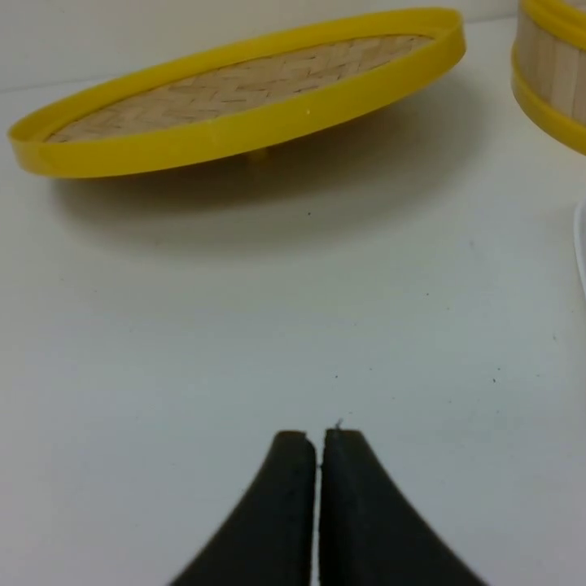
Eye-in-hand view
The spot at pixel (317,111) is 8.3cm above the table.
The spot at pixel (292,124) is 8.0cm above the table.
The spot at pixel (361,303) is 0.0cm above the table.
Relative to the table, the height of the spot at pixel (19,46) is 3.2cm.
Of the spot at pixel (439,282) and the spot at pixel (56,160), the spot at pixel (56,160) is higher.
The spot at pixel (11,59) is 2.4cm above the table.
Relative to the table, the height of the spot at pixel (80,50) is 2.3cm.
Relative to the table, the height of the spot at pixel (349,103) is 8.2cm.
